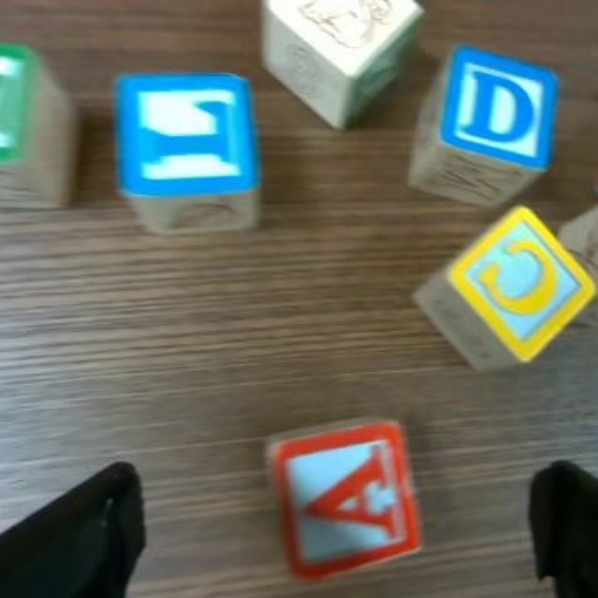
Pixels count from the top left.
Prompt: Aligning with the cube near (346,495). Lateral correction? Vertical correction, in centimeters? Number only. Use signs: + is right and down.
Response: [0, 2]

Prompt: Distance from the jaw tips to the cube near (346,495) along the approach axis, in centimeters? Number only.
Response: 2

